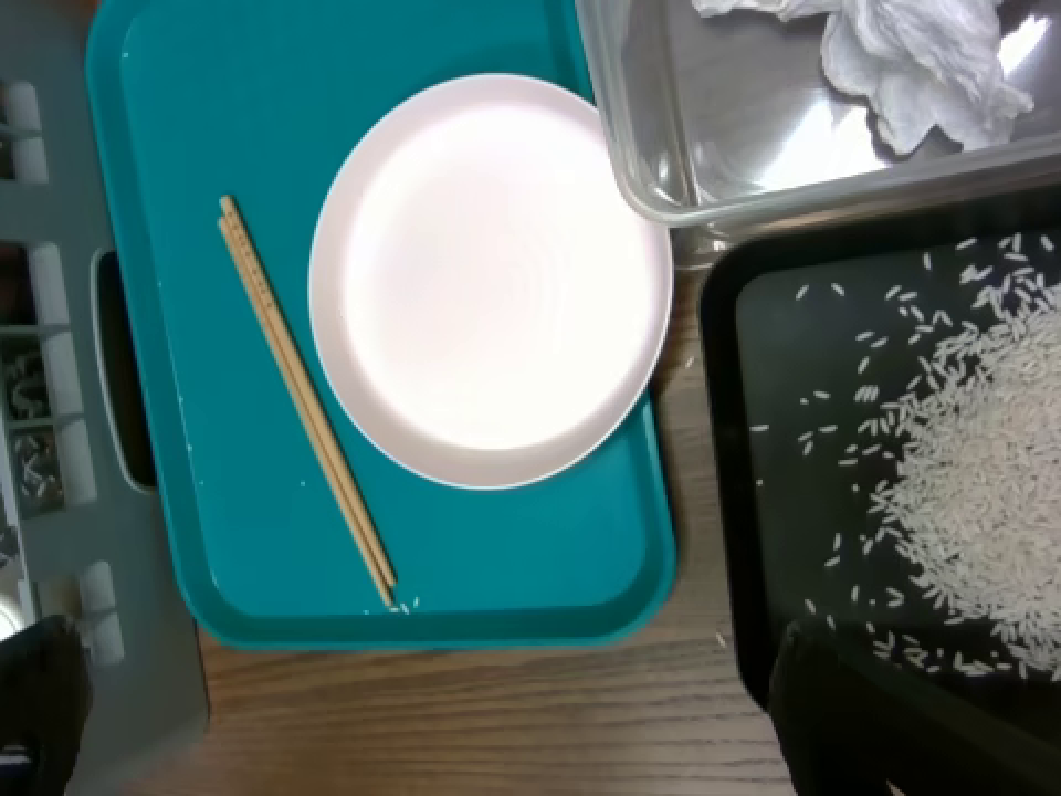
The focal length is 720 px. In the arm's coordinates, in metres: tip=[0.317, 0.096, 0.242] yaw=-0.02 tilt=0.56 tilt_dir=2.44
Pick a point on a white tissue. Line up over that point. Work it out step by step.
White tissue: pixel (907, 47)
Going straight down, the gripper lands at: (675, 431)
Gap right in the picture ≈ 0.072 m
Gap up in the picture ≈ 0.134 m
Picture right, in the arm's axes = (cos(yaw), sin(yaw)) = (cos(-0.02), sin(-0.02)) = (1.000, -0.020)
Picture up, in the arm's axes = (-sin(yaw), cos(yaw)) = (0.020, 1.000)
Move = gap right * picture right + gap up * picture up = 0.072 * (1.000, -0.020) + 0.134 * (0.020, 1.000) = (0.075, 0.133) m
New position = tip + move = (0.317, 0.096) + (0.075, 0.133) = (0.392, 0.229) m
Distance to move = sqrt(0.075^2 + 0.133^2) = 0.153 m
Lined up already (within 0.02 m)? 0.153 >= 0.02, so no
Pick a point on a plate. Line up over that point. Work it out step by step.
Plate: pixel (494, 284)
Going straight down, the gripper lands at: (675, 431)
Gap right in the picture ≈ -0.086 m
Gap up in the picture ≈ 0.066 m
Picture right, in the arm's axes = (cos(yaw), sin(yaw)) = (cos(-0.02), sin(-0.02)) = (1.000, -0.020)
Picture up, in the arm's axes = (-sin(yaw), cos(yaw)) = (0.020, 1.000)
Move = gap right * picture right + gap up * picture up = -0.086 * (1.000, -0.020) + 0.066 * (0.020, 1.000) = (-0.085, 0.068) m
New position = tip + move = (0.317, 0.096) + (-0.085, 0.068) = (0.232, 0.164) m
Distance to move = sqrt((-0.085)^2 + 0.068^2) = 0.109 m
Lined up already (within 0.02 m)? 0.109 >= 0.02, so no
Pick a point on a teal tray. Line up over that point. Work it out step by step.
Teal tray: pixel (244, 87)
Going straight down, the gripper lands at: (675, 431)
Gap right in the picture ≈ -0.243 m
Gap up in the picture ≈ 0.182 m
Picture right, in the arm's axes = (cos(yaw), sin(yaw)) = (cos(-0.02), sin(-0.02)) = (1.000, -0.020)
Picture up, in the arm's axes = (-sin(yaw), cos(yaw)) = (0.020, 1.000)
Move = gap right * picture right + gap up * picture up = -0.243 * (1.000, -0.020) + 0.182 * (0.020, 1.000) = (-0.239, 0.187) m
New position = tip + move = (0.317, 0.096) + (-0.239, 0.187) = (0.078, 0.283) m
Distance to move = sqrt((-0.239)^2 + 0.187^2) = 0.303 m
Lined up already (within 0.02 m)? 0.303 >= 0.02, so no
